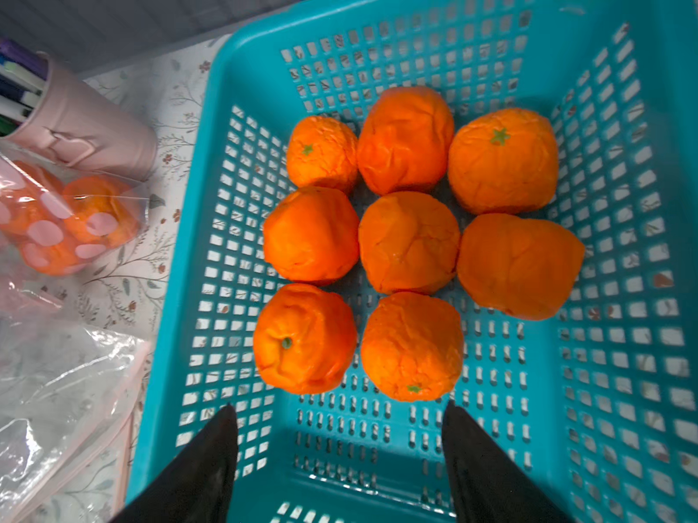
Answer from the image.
Quick one: depth of the pen cup seen at (88, 132)?
Options: 94 millimeters | 304 millimeters | 169 millimeters
-> 304 millimeters
Could you estimate how far the point at (604, 485) is from the camera?
Options: 17 millimeters | 73 millimeters | 148 millimeters | 36 millimeters
-> 148 millimeters
Do you think the teal basket seen at (645, 252) or the point at (511, 205) is closer to the camera?
Options: the point at (511, 205) | the teal basket seen at (645, 252)
-> the teal basket seen at (645, 252)
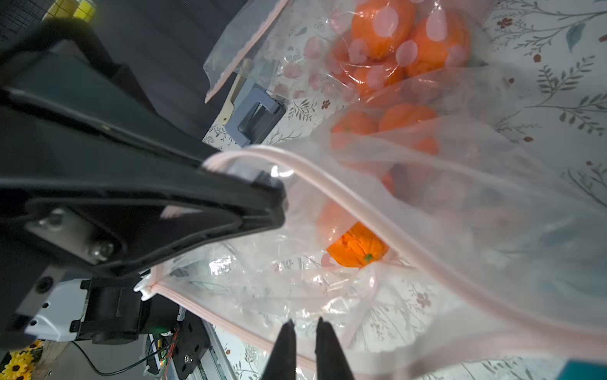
Quick one: depth of the point at (103, 331)?
Options: 208 millimeters | 352 millimeters | 73 millimeters | 123 millimeters
-> 352 millimeters
Could you estimate how far the point at (505, 115) is from the camera?
Options: 164 millimeters | 271 millimeters
-> 271 millimeters
Do you think the point at (185, 161) or the point at (606, 150) is closer to the camera?
Options: the point at (185, 161) | the point at (606, 150)
-> the point at (185, 161)
